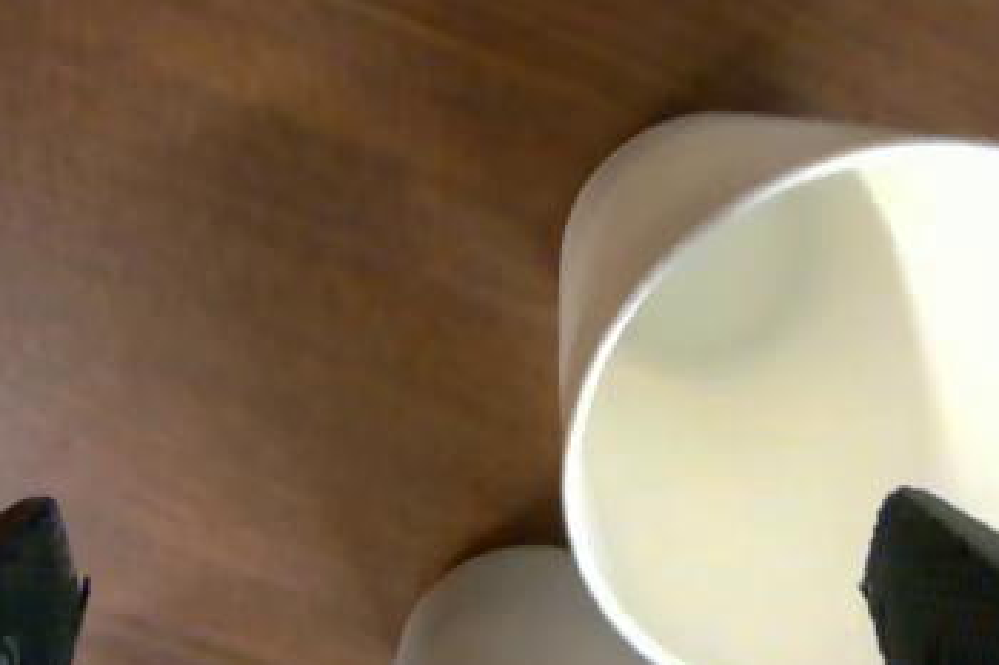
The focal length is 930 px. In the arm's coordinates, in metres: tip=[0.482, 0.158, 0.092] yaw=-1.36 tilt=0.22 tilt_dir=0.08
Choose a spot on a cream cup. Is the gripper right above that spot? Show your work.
Cream cup: pixel (866, 412)
Spot straight below the gripper: (465, 269)
Gap right in the image ≈ 0.070 m
Gap up in the image ≈ -0.016 m
Image right, in the arm's axes = (cos(yaw), sin(yaw)) = (cos(-1.36), sin(-1.36)) = (0.209, -0.978)
Image up, in the arm's axes = (-sin(yaw), cos(yaw)) = (0.978, 0.209)
Move = gap right × image right + gap up × image up = 0.070 × (0.209, -0.978) + (-0.016) × (0.978, 0.209) = (-0.001, -0.072) m
Goal = tip + move = (0.482, 0.158) + (-0.001, -0.072) = (0.481, 0.086) m
Length of the move = √((-0.001)² + (-0.072)²) = 0.072 m
Lined up (within 0.02 m)? 0.072 ≥ 0.02, so no
